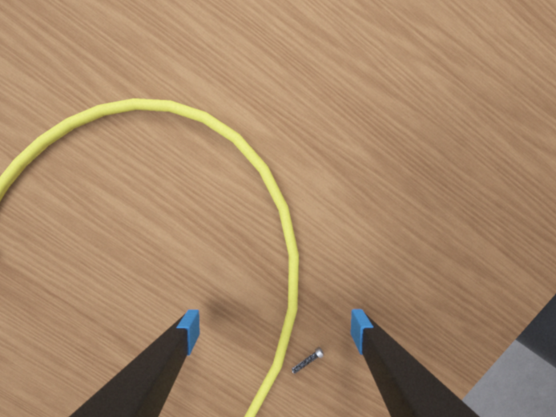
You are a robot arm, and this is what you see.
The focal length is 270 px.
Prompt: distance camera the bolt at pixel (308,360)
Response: roughly 17.5 centimetres

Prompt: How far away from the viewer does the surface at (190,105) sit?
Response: roughly 15.8 centimetres

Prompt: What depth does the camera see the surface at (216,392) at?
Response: roughly 18.3 centimetres

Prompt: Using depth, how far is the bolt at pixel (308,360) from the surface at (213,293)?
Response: roughly 7.4 centimetres

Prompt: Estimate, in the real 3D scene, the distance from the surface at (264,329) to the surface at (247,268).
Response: roughly 4.3 centimetres

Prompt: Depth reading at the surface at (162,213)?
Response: roughly 16.6 centimetres

